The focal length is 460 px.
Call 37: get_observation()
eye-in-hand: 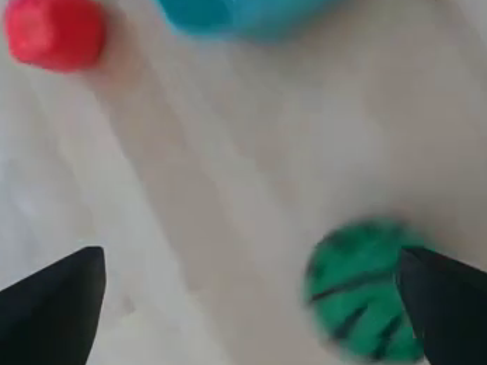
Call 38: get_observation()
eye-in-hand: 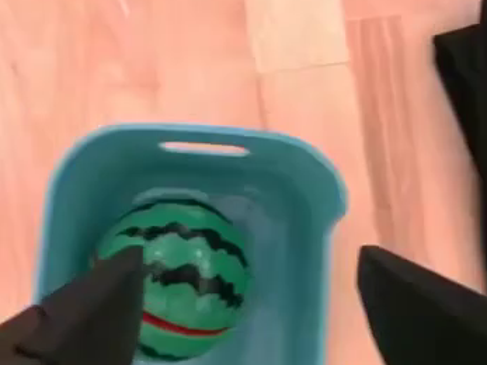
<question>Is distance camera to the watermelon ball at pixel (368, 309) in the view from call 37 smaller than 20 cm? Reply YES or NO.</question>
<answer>YES</answer>
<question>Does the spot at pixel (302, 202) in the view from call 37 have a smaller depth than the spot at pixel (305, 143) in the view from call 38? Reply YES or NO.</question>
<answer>NO</answer>
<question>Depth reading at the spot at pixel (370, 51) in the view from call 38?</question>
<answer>22.2 cm</answer>
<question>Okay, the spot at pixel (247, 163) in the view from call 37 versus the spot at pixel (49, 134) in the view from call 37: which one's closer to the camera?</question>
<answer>The spot at pixel (247, 163) in the view from call 37</answer>
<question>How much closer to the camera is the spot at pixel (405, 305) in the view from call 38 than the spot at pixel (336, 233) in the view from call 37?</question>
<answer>10.5 cm</answer>
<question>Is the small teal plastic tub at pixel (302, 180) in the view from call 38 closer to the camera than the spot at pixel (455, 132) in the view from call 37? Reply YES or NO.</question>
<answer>YES</answer>
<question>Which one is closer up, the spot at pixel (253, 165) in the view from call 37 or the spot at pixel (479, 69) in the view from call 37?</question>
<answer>The spot at pixel (479, 69) in the view from call 37</answer>
